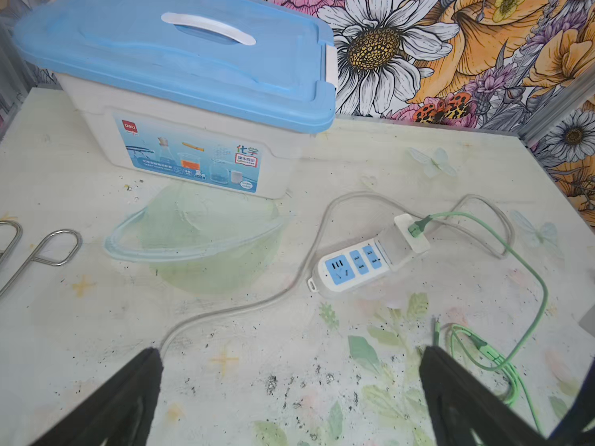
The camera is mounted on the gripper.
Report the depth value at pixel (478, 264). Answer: Maybe 47.7 centimeters.
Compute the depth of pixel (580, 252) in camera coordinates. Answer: 56.4 centimeters from the camera.
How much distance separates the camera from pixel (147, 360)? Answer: It's about 8.9 centimeters away.
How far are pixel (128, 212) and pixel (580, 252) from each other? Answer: roughly 84.4 centimeters
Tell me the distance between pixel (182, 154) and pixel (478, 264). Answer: My estimate is 51.2 centimeters.
